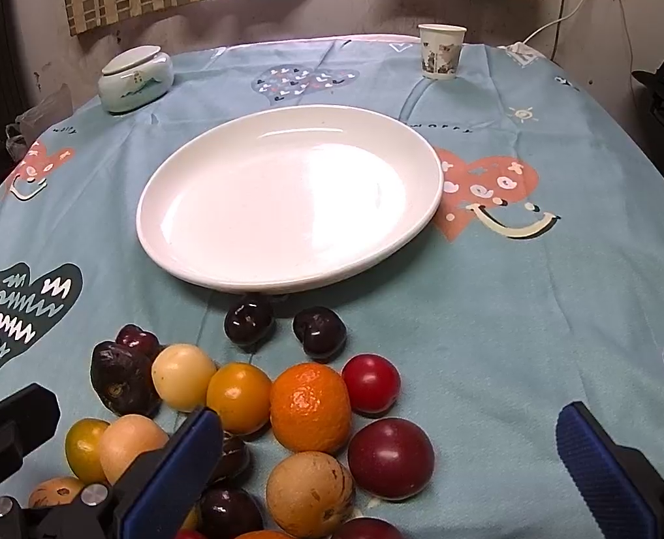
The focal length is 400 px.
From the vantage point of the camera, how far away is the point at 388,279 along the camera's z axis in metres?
0.28

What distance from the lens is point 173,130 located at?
0.48 m

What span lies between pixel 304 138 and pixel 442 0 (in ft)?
3.10

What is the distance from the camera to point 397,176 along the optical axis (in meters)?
0.34

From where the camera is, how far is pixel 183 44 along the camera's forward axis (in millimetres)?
1146

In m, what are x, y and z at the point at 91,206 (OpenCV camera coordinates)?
(-0.266, -0.071, 0.380)

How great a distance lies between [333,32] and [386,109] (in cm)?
83.3

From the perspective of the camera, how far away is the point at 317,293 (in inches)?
10.67

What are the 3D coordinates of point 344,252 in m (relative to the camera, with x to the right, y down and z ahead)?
(0.009, -0.012, 0.289)

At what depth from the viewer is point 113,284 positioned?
0.29 metres

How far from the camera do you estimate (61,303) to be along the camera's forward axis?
0.937 feet

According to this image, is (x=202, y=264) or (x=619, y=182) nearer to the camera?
(x=202, y=264)

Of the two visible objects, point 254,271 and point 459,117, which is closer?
point 254,271

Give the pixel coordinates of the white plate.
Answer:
[292, 272]

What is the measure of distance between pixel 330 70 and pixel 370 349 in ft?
1.66

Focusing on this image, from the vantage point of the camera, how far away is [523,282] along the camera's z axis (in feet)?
0.85

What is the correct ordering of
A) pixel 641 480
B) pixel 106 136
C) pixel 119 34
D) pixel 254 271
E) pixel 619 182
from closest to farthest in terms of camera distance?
1. pixel 641 480
2. pixel 254 271
3. pixel 619 182
4. pixel 106 136
5. pixel 119 34

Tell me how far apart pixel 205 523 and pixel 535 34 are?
135.1cm
